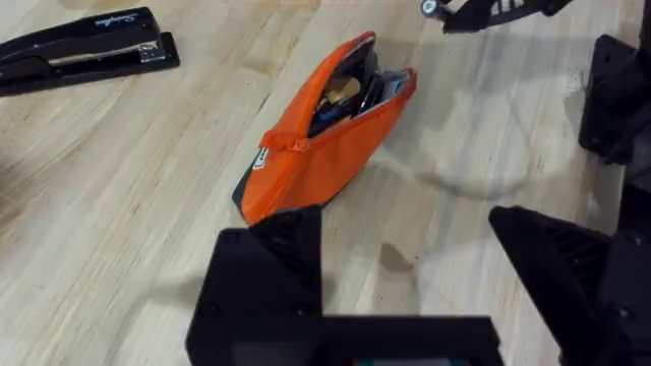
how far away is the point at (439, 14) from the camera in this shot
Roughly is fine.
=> Approximately 23 centimeters.
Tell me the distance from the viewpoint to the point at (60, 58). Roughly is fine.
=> It's 37 centimeters away.
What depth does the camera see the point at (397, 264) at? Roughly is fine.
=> Close to 39 centimeters.
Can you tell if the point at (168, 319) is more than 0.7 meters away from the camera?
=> No
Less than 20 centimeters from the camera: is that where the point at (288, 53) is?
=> No
